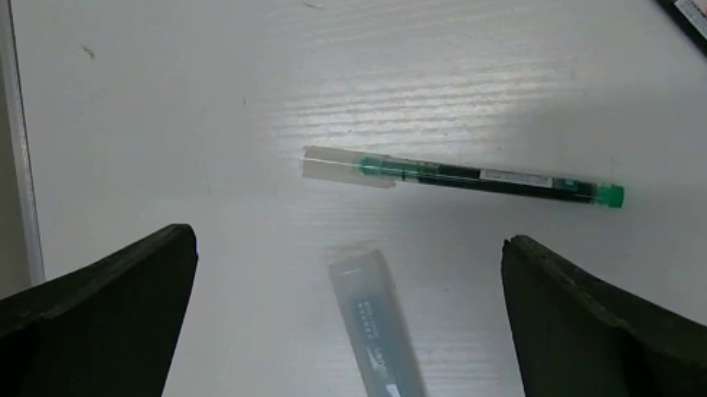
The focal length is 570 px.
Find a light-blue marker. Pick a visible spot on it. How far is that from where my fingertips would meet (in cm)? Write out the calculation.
Where the fingertips would meet: at (344, 243), depth ~ 14.9 cm
Light-blue marker: at (385, 384), depth ~ 26.3 cm
Forward = object depth - fingertip depth = 26.3 - 14.9 = 11.4 cm
Right of the fingertips ~ 1.4 cm
Down from the fingertips ~ 7.9 cm
Straight-line distance = sqrt(forward**2 + right**2 + down**2) = sqrt(11.4**2 + 1.4**2 + 7.9**2) = 13.9 cm
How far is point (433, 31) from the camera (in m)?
0.250
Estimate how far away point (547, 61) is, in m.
0.239
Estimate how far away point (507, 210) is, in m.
0.249
